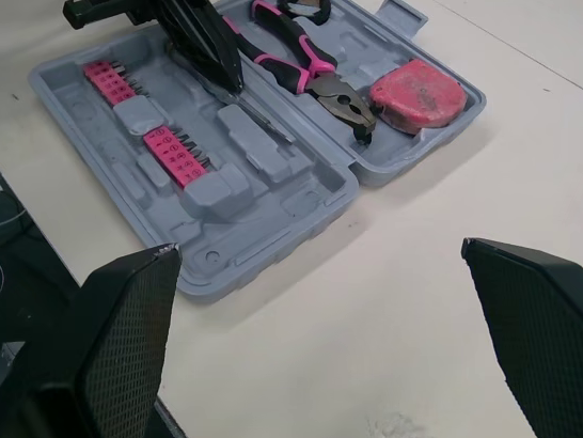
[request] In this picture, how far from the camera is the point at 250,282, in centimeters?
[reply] 22.6 cm
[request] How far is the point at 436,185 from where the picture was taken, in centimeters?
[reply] 27.7 cm
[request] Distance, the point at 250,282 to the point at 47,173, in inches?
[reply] 5.6 in
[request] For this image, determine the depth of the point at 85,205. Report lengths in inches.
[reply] 9.5 in
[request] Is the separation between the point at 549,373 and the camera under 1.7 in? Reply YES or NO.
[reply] NO
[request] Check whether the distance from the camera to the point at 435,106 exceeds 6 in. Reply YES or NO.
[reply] YES
